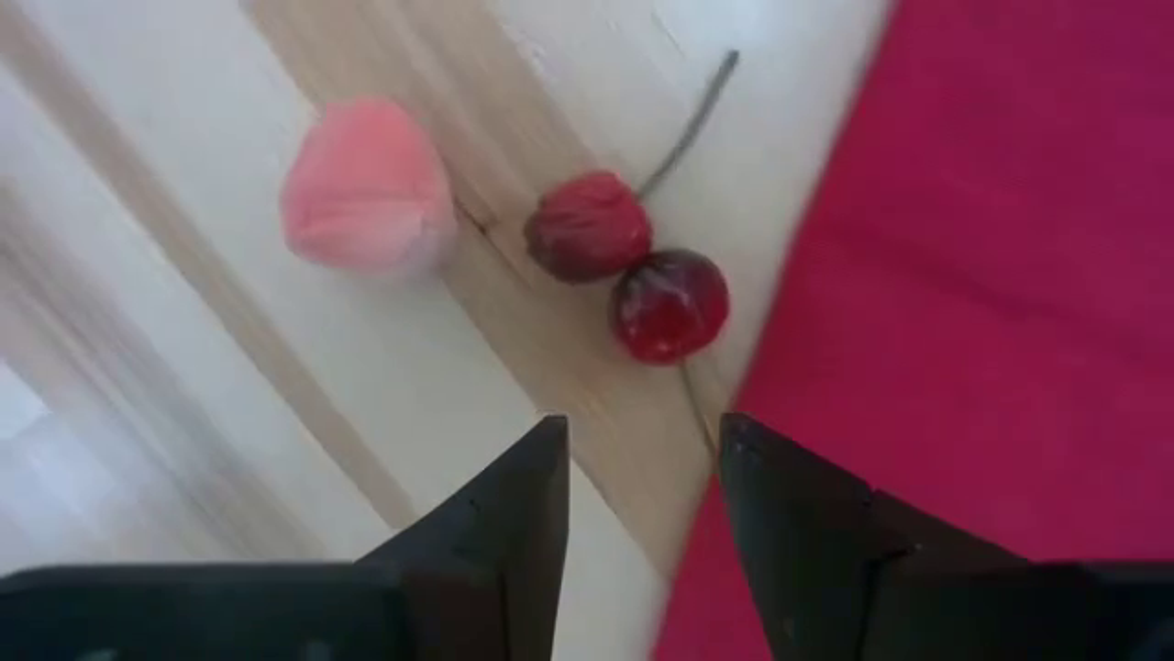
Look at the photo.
1. check: width of the red cherry at (670, 294) < 1 centimetre?
A: No
B: Yes
A: No
2. How far is the red cherry at (670, 294) from where the picture was taken?
A: 17.8 centimetres
B: 30.0 centimetres
C: 50.4 centimetres
D: 10.6 centimetres
D: 10.6 centimetres
